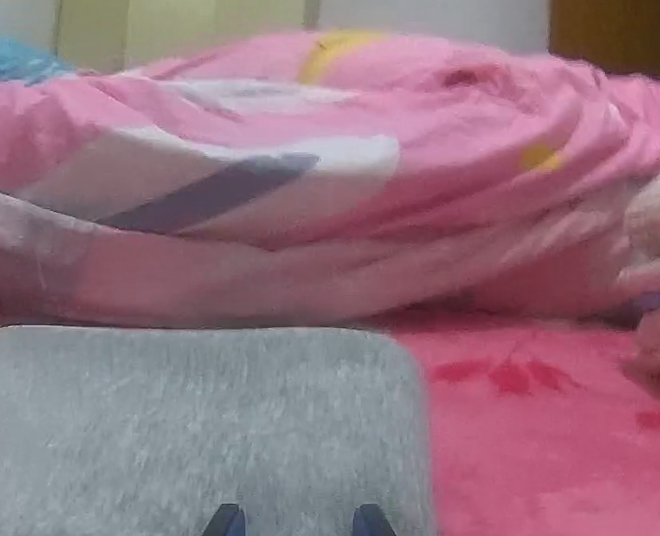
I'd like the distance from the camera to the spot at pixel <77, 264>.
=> Roughly 50.7 cm.
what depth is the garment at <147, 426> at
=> Roughly 18.1 cm.
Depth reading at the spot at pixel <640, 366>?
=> Roughly 53.0 cm.
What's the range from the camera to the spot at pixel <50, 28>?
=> Roughly 236.2 cm.
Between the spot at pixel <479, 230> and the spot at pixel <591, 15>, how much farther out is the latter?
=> Roughly 176.4 cm.
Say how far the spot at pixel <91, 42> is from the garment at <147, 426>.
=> Roughly 267.4 cm.
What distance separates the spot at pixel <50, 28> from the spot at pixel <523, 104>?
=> Roughly 242.1 cm.
